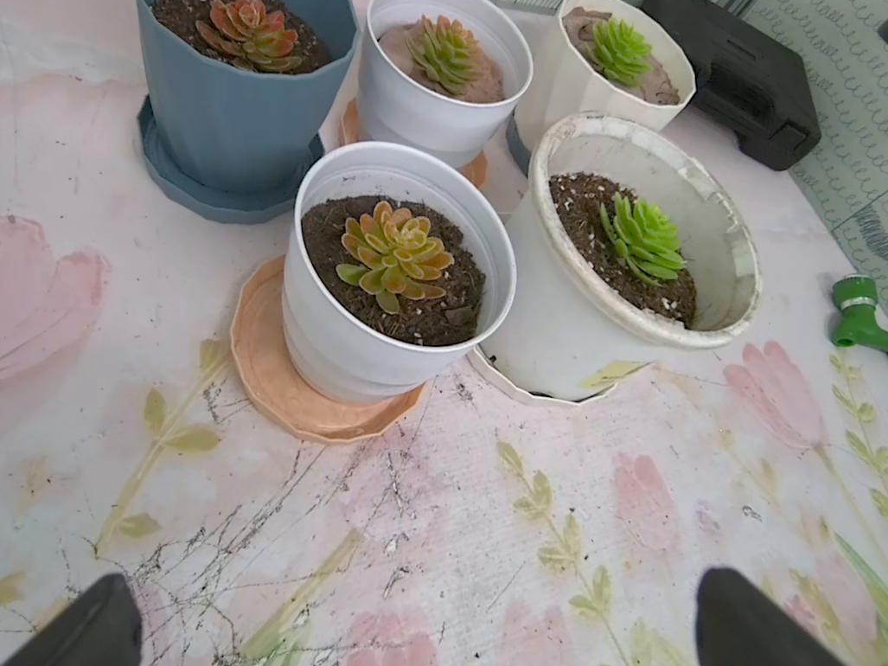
Would a move to the left bring the gripper in line with the succulent near (386, 239)?
Yes

If the hand keeps moving straight where it points, how far until the fingertips are level with the succulent near (386, 239), in cm?
Close to 23 centimetres.

